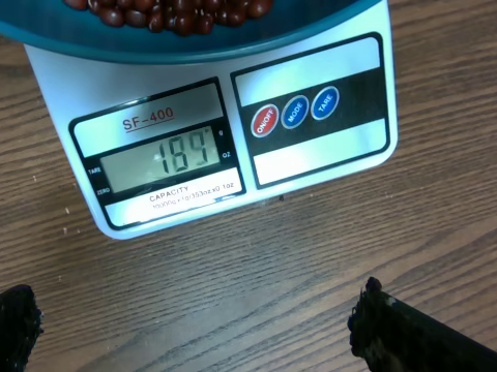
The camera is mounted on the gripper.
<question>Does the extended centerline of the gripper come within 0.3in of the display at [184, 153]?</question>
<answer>Nope.</answer>
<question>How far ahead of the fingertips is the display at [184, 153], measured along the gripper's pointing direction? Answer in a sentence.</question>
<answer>In the pointing direction, the distance still to close between the jaws and the display at [184, 153] is 3.0in.</answer>
